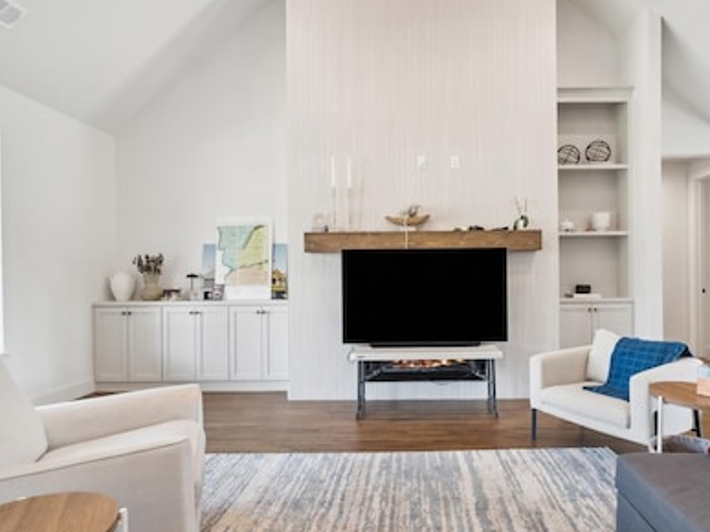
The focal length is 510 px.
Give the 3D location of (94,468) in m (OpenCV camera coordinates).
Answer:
(-0.80, 0.64, 1.70)

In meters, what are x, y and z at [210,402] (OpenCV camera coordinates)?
(-1.24, 1.21, 4.67)

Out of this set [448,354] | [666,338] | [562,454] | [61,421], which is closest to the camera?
[61,421]

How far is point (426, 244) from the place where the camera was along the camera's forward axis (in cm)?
427

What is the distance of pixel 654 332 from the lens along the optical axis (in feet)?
13.3

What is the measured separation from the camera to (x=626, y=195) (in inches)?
181

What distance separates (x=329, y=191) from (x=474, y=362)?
196 cm

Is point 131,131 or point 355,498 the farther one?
point 131,131

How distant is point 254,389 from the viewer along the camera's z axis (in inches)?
198

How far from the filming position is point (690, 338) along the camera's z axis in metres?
6.08

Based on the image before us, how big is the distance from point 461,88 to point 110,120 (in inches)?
135

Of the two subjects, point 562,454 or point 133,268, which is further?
point 133,268

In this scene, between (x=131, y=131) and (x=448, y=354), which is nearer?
(x=448, y=354)

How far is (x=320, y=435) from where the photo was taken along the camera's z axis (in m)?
3.65

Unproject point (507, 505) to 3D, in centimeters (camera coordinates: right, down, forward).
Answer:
(75, 118, 239)

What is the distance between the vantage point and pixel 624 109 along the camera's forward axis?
4660 millimetres

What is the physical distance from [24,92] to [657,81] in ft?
17.1

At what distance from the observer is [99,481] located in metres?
1.70

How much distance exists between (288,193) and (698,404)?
3455 millimetres

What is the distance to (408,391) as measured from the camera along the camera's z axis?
14.8ft

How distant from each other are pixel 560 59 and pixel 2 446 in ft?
17.1

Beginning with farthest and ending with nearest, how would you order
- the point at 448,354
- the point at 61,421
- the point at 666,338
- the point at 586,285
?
the point at 666,338, the point at 586,285, the point at 448,354, the point at 61,421

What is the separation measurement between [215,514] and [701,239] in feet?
21.2
